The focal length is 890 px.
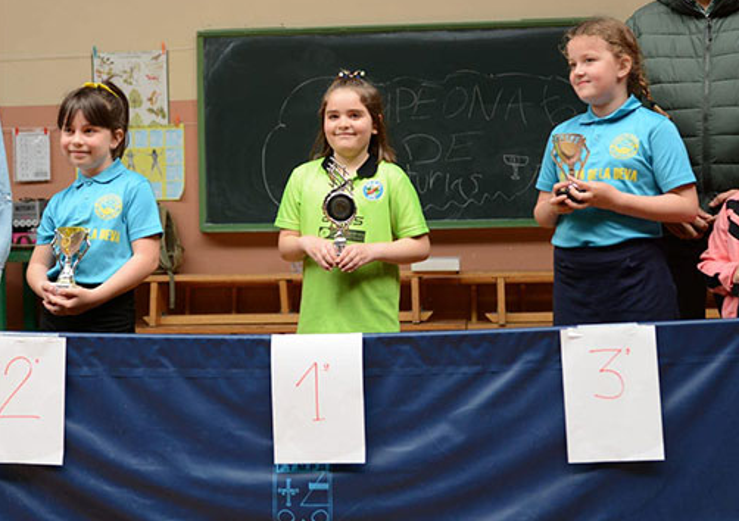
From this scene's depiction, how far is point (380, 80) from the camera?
582cm

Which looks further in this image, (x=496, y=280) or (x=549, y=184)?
(x=496, y=280)

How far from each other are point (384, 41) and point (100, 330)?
3930 mm

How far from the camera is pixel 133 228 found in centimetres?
233

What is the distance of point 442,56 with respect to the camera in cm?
579

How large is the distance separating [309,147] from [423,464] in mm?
4288

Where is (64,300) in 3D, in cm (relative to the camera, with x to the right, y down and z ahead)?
(-75, 10, 218)

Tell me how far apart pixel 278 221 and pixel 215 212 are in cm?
357

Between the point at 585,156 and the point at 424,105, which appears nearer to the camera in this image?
the point at 585,156

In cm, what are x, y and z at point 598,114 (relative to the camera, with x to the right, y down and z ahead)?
(58, -37, 227)

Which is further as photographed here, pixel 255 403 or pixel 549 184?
pixel 549 184

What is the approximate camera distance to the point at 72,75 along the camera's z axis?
5932 millimetres

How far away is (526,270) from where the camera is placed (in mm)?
5840

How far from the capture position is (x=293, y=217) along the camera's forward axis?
7.87ft

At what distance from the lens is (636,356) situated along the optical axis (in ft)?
5.62

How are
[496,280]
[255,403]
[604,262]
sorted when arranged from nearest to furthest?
[255,403]
[604,262]
[496,280]

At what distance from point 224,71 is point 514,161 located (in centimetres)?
200

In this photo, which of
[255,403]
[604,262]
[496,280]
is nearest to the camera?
[255,403]

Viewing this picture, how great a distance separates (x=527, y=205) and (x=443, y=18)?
1342mm

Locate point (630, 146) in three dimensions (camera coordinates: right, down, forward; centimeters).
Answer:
(64, -28, 218)

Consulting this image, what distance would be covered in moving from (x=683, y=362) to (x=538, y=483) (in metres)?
0.36

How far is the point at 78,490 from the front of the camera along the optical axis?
178 centimetres

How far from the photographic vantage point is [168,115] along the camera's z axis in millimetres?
5912
